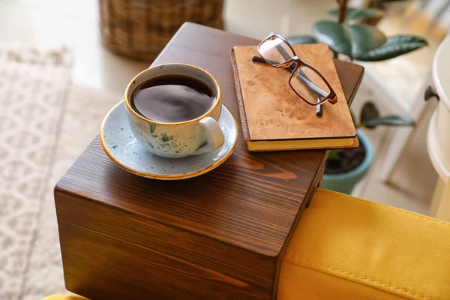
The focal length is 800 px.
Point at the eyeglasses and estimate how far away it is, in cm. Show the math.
Location: (299, 72)
Endpoints: (262, 40), (334, 103)
Apparent size = sqrt((334 - 262)^2 + (103 - 40)^2) = 96 px
True size ≈ 11.8 cm
Depth = focal length * true size / apparent size = 800 * 11.8 / 96 = 98.3 cm
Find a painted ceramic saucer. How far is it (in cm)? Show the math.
Location: (155, 163)
Endpoints: (101, 144), (230, 154)
Apparent size = sqrt((230 - 101)^2 + (154 - 144)^2) = 129 px
True size ≈ 14.3 cm
Depth = focal length * true size / apparent size = 800 * 14.3 / 129 = 88.7 cm
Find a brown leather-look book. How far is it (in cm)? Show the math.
Location: (286, 107)
Endpoints: (234, 73), (358, 143)
Apparent size = sqrt((358 - 234)^2 + (143 - 73)^2) = 142 px
True size ≈ 16.9 cm
Depth = focal length * true size / apparent size = 800 * 16.9 / 142 = 95.2 cm
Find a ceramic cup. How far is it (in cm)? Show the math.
Location: (178, 131)
Endpoints: (132, 79), (214, 150)
Apparent size = sqrt((214 - 132)^2 + (150 - 79)^2) = 108 px
True size ≈ 11.5 cm
Depth = focal length * true size / apparent size = 800 * 11.5 / 108 = 85.2 cm
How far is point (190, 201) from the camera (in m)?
0.864
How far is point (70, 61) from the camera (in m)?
1.841
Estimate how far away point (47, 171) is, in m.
1.546
